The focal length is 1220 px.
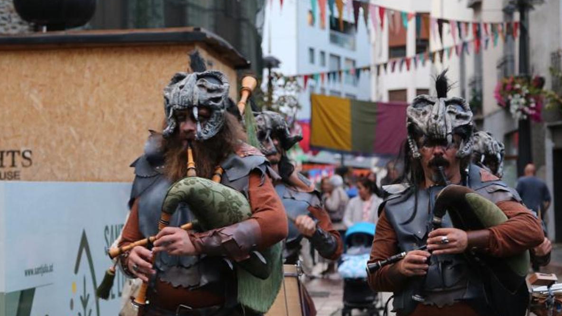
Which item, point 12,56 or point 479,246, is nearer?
point 479,246

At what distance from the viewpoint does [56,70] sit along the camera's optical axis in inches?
400

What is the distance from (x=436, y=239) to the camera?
4.85 meters

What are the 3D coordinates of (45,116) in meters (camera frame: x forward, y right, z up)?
(10.14, -1.96, 0.35)

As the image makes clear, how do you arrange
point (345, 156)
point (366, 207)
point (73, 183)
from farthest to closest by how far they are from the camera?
point (345, 156)
point (366, 207)
point (73, 183)

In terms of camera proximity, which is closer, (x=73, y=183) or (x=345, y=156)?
(x=73, y=183)

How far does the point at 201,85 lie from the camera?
5.03 m

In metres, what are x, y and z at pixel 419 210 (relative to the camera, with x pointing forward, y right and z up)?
(5.17, 0.59, -0.22)

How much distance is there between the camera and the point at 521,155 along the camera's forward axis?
22.6 metres

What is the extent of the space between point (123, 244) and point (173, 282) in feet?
1.26

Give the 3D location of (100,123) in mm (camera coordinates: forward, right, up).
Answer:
(10049, -1487, 284)

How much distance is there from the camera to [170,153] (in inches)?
201

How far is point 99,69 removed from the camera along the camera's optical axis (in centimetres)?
1003

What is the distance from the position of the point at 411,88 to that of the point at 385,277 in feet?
177

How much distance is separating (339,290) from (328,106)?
1083cm

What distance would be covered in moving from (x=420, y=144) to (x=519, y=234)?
2.02ft

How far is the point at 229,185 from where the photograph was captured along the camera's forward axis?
4981 mm

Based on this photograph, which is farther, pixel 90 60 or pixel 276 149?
pixel 90 60

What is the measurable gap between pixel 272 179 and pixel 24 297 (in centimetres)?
144

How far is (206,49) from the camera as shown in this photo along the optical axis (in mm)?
10042

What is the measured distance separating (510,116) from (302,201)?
27631 mm

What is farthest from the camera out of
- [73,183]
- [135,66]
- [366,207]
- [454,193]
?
[366,207]

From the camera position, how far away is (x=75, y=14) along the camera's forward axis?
1098 centimetres
